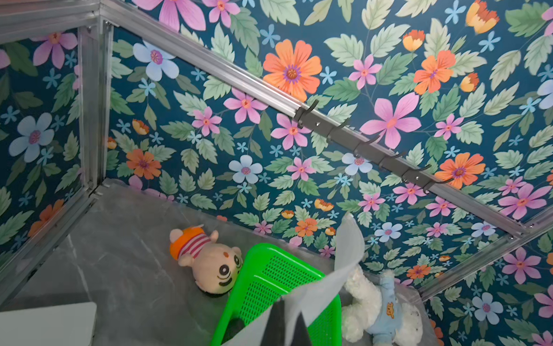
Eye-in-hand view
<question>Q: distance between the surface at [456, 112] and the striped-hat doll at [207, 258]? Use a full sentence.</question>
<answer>Taking depth into account, the surface at [456, 112] and the striped-hat doll at [207, 258] are 61.7 centimetres apart.</answer>
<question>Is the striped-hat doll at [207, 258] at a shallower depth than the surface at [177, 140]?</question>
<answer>yes</answer>
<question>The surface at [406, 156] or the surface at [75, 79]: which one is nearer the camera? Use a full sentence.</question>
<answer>Between the surface at [406, 156] and the surface at [75, 79], the lens is nearest to the surface at [75, 79].</answer>
